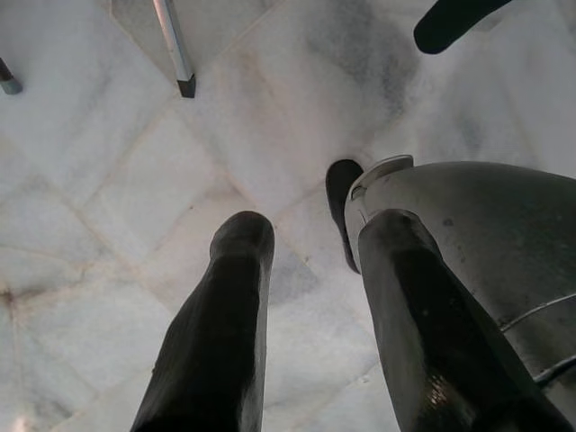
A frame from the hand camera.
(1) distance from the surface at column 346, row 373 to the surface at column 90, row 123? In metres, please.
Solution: 0.599 metres
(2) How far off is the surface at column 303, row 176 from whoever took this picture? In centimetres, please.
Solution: 57.6 centimetres
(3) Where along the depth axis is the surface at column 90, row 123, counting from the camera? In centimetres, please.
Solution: 58.2 centimetres
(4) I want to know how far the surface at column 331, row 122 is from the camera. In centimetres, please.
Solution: 56.3 centimetres
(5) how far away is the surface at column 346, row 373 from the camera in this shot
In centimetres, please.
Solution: 62.2 centimetres
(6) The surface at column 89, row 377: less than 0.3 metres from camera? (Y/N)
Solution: N
